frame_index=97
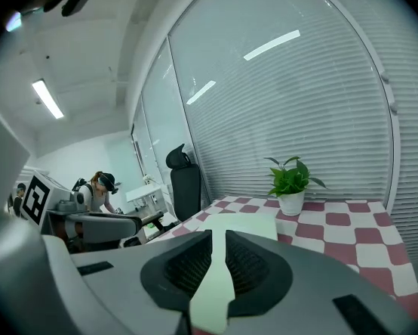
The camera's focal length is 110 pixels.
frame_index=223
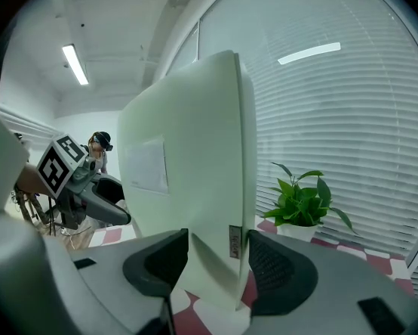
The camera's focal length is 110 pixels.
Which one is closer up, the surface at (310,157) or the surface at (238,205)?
The surface at (238,205)

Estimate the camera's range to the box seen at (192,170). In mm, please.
Roughly 107 millimetres

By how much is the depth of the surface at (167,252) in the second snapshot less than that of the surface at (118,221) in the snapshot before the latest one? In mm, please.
40 millimetres

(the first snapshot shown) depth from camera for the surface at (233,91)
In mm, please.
Roughly 546 millimetres

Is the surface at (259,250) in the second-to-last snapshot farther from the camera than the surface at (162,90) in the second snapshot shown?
No

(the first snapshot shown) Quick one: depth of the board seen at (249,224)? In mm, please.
Roughly 299 millimetres

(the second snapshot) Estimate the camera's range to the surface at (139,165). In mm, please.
Roughly 134 millimetres

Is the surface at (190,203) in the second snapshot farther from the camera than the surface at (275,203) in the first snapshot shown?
No

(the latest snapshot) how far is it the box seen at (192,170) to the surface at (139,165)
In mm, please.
Roughly 79 millimetres

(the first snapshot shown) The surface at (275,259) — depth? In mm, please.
Roughly 53 millimetres

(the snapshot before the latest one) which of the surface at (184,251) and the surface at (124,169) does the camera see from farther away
The surface at (124,169)

